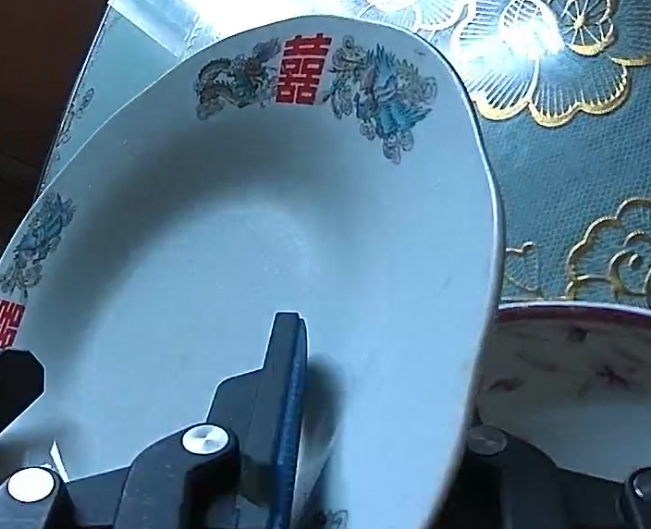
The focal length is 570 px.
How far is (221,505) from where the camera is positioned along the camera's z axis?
3.06 inches

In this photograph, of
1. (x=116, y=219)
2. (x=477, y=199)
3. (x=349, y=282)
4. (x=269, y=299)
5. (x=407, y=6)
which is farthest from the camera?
(x=407, y=6)

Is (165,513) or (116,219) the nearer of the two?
(165,513)

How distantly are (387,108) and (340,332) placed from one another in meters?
0.052

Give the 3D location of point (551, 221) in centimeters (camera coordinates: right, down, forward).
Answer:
(8.1, -1.4, 19.2)

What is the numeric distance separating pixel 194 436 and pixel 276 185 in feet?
0.301

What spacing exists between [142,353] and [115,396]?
0.057 feet

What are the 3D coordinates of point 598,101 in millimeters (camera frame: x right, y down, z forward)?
(105, -60, 194)

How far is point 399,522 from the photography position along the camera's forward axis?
71 millimetres

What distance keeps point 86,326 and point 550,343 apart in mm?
153

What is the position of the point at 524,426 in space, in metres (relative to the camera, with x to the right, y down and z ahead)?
(0.059, 0.050, 0.159)

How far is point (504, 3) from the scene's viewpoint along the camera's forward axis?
239 millimetres

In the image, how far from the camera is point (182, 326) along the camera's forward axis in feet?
0.549

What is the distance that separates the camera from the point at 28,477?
0.073 metres

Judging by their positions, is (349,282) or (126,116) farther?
(126,116)

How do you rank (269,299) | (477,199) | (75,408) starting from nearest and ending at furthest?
(477,199) < (269,299) < (75,408)

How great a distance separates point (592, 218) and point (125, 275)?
0.540 feet

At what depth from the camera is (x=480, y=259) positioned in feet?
0.287

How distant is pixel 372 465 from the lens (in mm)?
85

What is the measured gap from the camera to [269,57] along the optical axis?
0.538 feet

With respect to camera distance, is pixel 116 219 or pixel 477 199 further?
pixel 116 219

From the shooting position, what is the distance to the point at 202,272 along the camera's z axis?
0.172 m

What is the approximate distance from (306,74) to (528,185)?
9.9 centimetres
